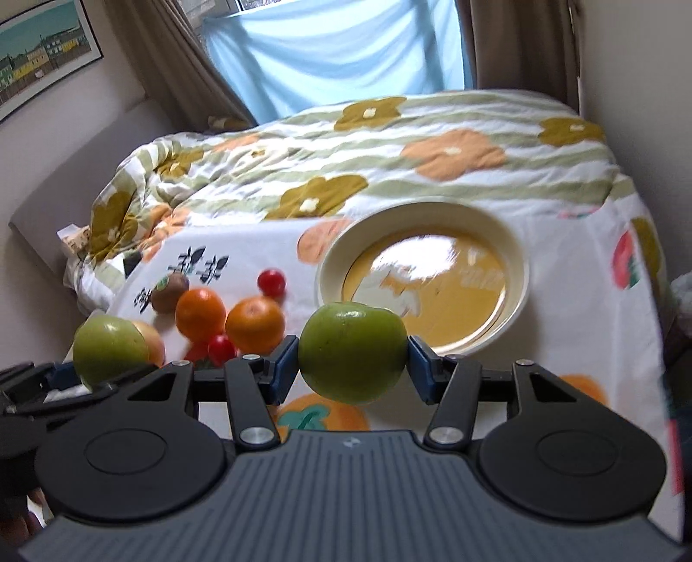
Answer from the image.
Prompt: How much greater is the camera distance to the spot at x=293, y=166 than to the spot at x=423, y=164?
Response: 23.0 centimeters.

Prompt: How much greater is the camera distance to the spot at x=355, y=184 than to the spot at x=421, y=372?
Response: 71.4 centimeters.

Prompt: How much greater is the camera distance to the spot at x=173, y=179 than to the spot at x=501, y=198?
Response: 51.3 centimeters.

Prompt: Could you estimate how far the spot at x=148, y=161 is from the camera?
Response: 107.8 centimeters.

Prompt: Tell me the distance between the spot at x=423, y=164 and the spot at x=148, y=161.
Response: 106.2 centimeters.

